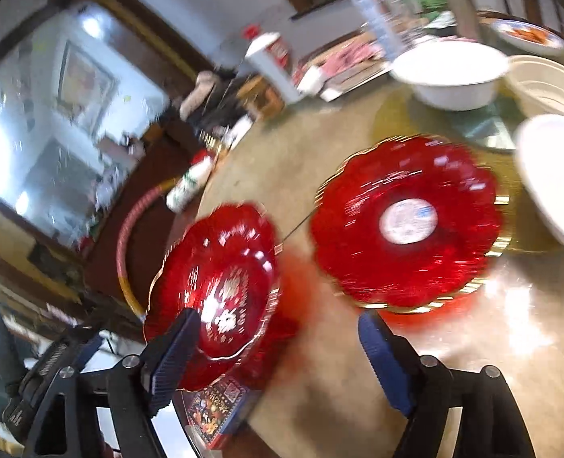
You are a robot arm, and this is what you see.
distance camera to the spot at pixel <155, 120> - 1221 millimetres
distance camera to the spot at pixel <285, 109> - 523 millimetres
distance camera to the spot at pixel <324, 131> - 389 millimetres
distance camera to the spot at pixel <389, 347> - 79 millimetres
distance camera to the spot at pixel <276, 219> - 338 millimetres
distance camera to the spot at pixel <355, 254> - 194 millimetres
